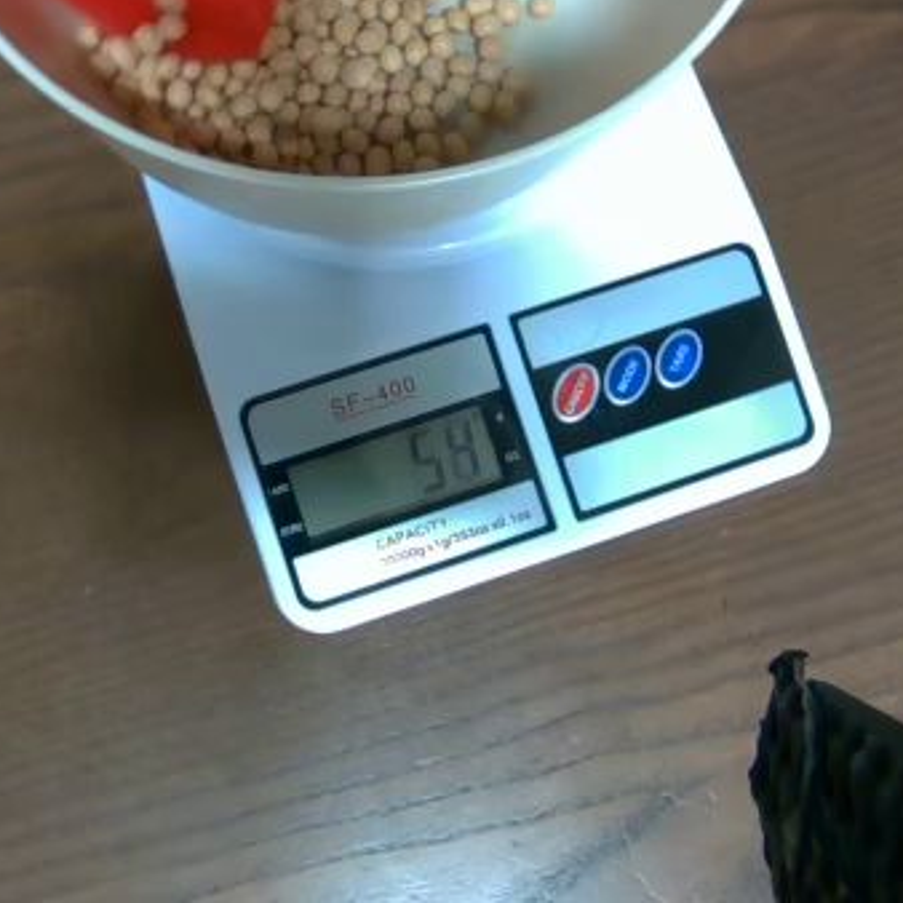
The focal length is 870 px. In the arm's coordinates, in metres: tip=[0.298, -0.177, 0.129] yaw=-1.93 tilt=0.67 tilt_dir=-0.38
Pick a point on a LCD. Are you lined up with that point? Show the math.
LCD: at (410, 471)
Spot straight below the gripper: (335, 660)
Error right in the picture ~ 0.018 m
Error up in the picture ~ 0.047 m
Picture right, in the arm's axes = (cos(yaw), sin(yaw)) = (cos(-1.93), sin(-1.93)) = (-0.352, -0.936)
Picture up, in the arm's axes = (-sin(yaw), cos(yaw)) = (0.936, -0.352)
Move = error right * picture right + error up * picture up = 0.018 * (-0.352, -0.936) + 0.047 * (0.936, -0.352) = (0.038, -0.033) m
New position = tip + move = (0.298, -0.177) + (0.038, -0.033) = (0.336, -0.210) m
Distance to move = sqrt(0.038**2 + (-0.033)**2) = 0.050 m
Lined up (within 0.02 m)? 0.050 >= 0.02, so no
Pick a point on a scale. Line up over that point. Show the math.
Scale: at (249, 319)
Spot straight below the gripper: (335, 660)
Error right in the picture ~ -0.023 m
Error up in the picture ~ 0.085 m
Picture right, in the arm's axes = (cos(yaw), sin(yaw)) = (cos(-1.93), sin(-1.93)) = (-0.352, -0.936)
Picture up, in the arm's axes = (-sin(yaw), cos(yaw)) = (0.936, -0.352)
Move = error right * picture right + error up * picture up = -0.023 * (-0.352, -0.936) + 0.085 * (0.936, -0.352) = (0.088, -0.008) m
New position = tip + move = (0.298, -0.177) + (0.088, -0.008) = (0.386, -0.185) m
Distance to move = sqrt(0.088**2 + (-0.008)**2) = 0.088 m
Lined up before moving (within 0.02 m)? 0.088 >= 0.02, so no
